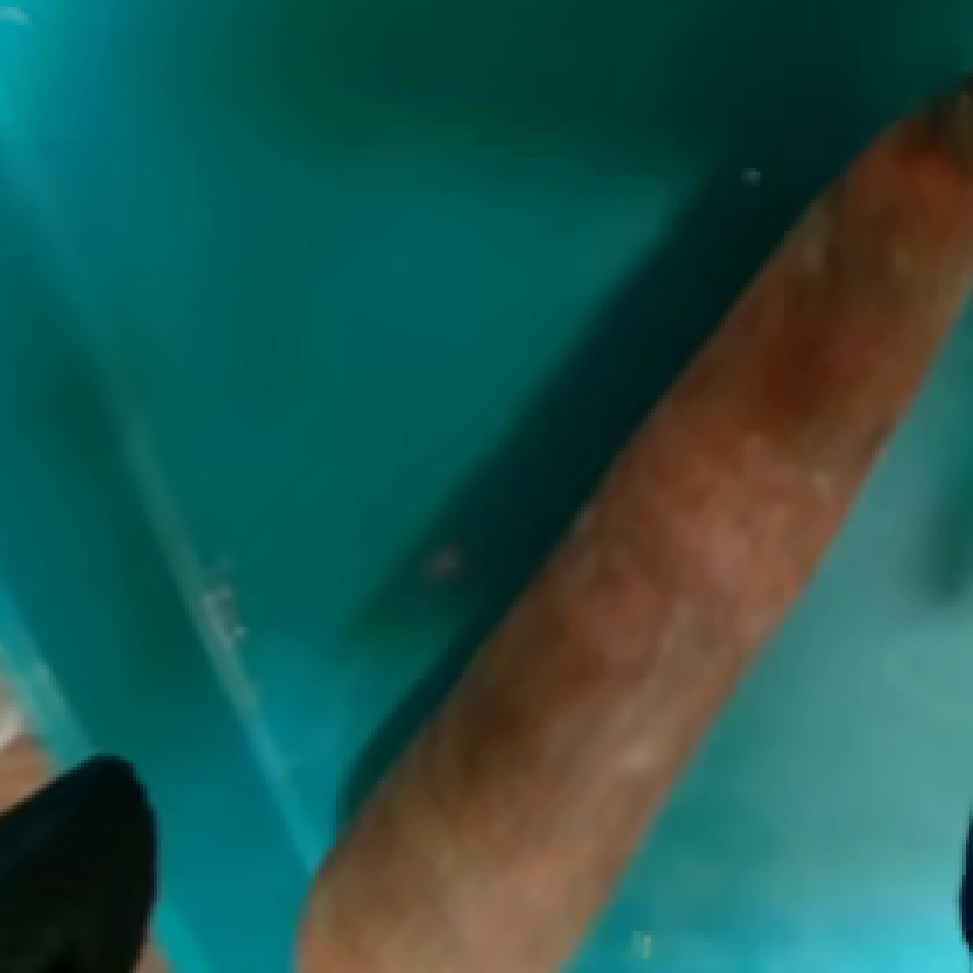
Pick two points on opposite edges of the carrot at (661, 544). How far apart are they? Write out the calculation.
Real size: about 1.8 cm
Edges: (593, 499), (780, 623)
Apparent size = sqrt((780 - 593)^2 + (623 - 499)^2) = 224 px
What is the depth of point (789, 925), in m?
0.14
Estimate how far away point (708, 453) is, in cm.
8.6
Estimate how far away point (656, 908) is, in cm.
13.9
